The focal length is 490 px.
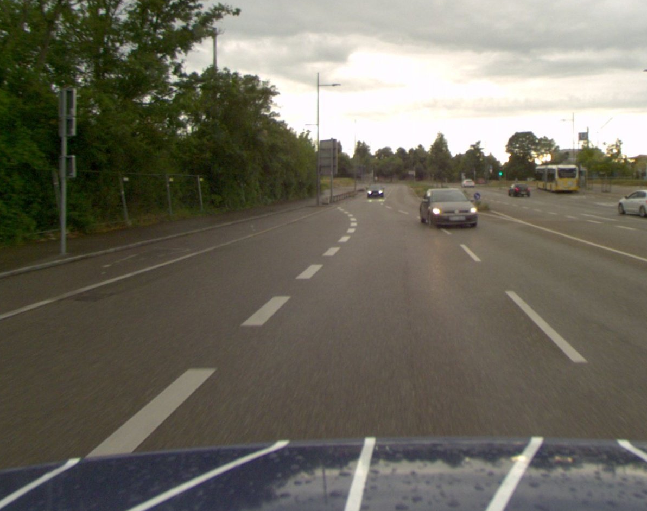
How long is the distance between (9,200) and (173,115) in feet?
21.5

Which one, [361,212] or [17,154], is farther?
[361,212]

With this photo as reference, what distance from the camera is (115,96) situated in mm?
17856

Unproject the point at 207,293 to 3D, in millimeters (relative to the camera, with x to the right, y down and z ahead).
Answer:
(-1866, 573, 8533)

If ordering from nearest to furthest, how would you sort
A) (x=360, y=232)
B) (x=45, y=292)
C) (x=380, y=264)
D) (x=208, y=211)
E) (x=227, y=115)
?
(x=45, y=292) → (x=380, y=264) → (x=360, y=232) → (x=208, y=211) → (x=227, y=115)

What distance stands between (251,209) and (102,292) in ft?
73.4

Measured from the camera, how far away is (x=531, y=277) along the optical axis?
27.9ft

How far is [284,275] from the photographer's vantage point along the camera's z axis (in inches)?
392

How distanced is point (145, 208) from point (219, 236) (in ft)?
22.3

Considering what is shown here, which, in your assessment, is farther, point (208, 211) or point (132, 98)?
point (208, 211)

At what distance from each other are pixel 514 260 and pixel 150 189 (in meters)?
19.1

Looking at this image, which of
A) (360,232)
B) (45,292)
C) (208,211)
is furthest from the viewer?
(208,211)

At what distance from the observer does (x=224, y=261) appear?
12202mm

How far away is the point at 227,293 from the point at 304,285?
128cm

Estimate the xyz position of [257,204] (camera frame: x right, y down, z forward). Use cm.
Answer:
(-426, -353, 3373)

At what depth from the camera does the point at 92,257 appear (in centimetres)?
1206

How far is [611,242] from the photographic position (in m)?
12.8

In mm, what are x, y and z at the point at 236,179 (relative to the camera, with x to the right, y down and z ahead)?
(-5257, -4812, 31099)

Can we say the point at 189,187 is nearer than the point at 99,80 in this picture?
No

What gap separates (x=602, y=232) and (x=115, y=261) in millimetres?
14605

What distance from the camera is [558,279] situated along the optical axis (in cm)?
825

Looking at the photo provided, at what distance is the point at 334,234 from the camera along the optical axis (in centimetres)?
1756

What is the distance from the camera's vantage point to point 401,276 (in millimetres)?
9199
